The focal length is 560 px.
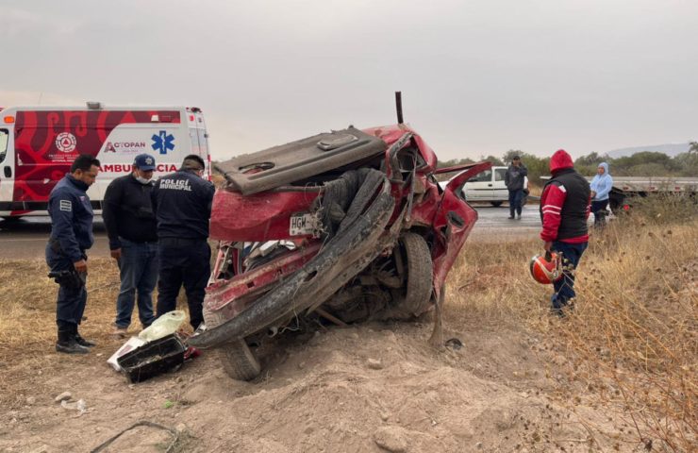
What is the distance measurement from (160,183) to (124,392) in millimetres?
1837

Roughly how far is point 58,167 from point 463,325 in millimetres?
9893

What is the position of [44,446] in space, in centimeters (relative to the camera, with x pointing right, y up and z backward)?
(-175, -127, -325)

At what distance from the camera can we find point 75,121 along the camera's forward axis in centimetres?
1171

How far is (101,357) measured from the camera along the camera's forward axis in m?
4.98

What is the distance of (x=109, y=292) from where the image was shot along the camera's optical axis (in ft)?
25.7

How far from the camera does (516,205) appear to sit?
52.1ft

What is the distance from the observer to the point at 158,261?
5.34m

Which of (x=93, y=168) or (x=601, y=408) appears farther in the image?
(x=93, y=168)

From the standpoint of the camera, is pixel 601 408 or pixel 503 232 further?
pixel 503 232

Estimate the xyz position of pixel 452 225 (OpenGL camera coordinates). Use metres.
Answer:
(0.90, 0.01, -4.91)

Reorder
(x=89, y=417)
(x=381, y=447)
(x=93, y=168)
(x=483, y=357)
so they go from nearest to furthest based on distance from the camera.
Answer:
(x=381, y=447), (x=89, y=417), (x=483, y=357), (x=93, y=168)

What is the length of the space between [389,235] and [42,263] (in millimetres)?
6924

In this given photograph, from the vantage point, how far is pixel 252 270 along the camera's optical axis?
3.84 m

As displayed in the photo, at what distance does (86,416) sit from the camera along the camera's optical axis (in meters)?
3.74

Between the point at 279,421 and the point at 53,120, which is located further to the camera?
the point at 53,120

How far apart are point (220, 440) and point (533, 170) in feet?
98.2

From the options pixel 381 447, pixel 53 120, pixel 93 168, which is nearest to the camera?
pixel 381 447

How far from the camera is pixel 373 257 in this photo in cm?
404

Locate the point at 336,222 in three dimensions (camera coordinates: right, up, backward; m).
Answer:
(-0.09, 0.03, -3.88)

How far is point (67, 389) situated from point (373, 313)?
7.96 feet

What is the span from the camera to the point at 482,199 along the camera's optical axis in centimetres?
2038

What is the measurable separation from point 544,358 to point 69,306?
4105 mm
